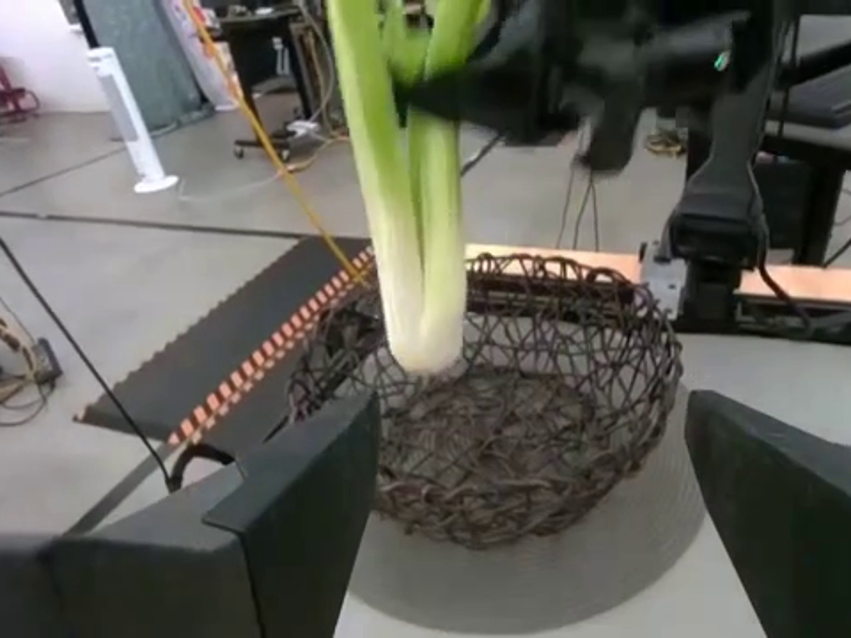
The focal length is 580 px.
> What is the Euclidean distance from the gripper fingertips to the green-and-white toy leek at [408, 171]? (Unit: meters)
~0.228 m
